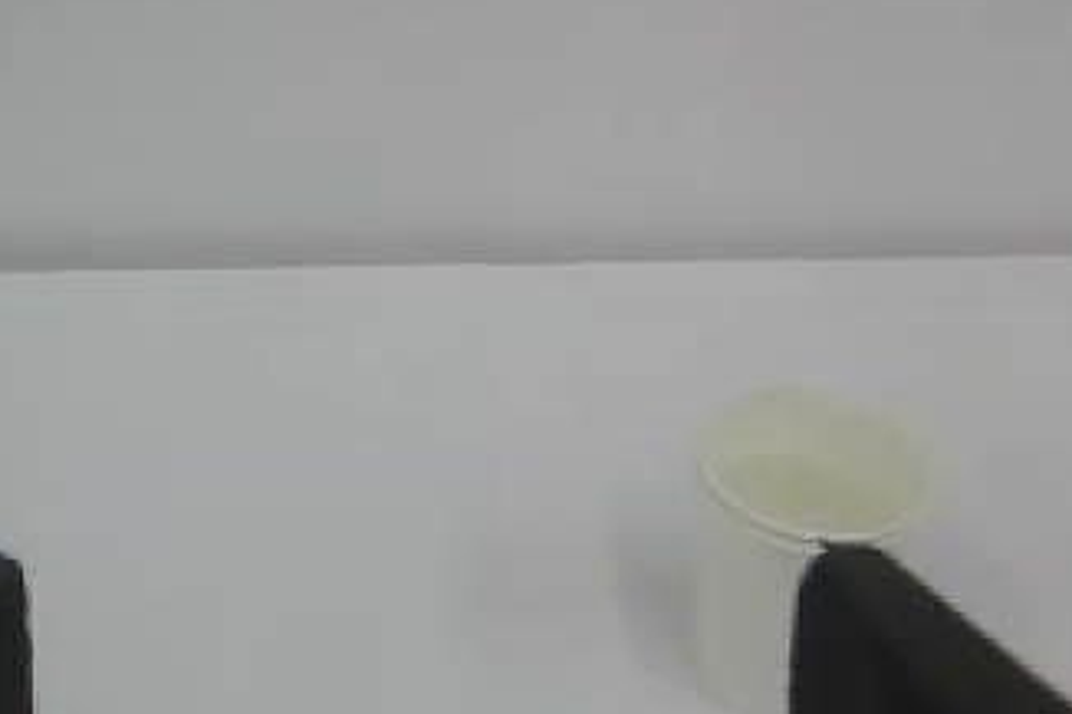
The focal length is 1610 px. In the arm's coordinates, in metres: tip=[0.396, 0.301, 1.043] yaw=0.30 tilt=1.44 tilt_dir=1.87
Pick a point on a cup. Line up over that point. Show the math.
Cup: at (800, 468)
Going straight down, the gripper lands: below the image
Gap right in the image ~ 0.138 m
Gap up in the image ~ 0.327 m
Image right, in the arm's axes = (cos(yaw), sin(yaw)) = (cos(0.30), sin(0.30)) = (0.955, 0.296)
Image up, in the arm's axes = (-sin(yaw), cos(yaw)) = (-0.296, 0.955)
Move = gap right * image right + gap up * image up = 0.138 * (0.955, 0.296) + 0.327 * (-0.296, 0.955) = (0.035, 0.353) m
Target = tip + move = (0.396, 0.301) + (0.035, 0.353) = (0.431, 0.654) m
Distance to move = sqrt(0.035**2 + 0.353**2) = 0.355 m
Already lined up (within 0.02 m)? 0.355 >= 0.02, so no
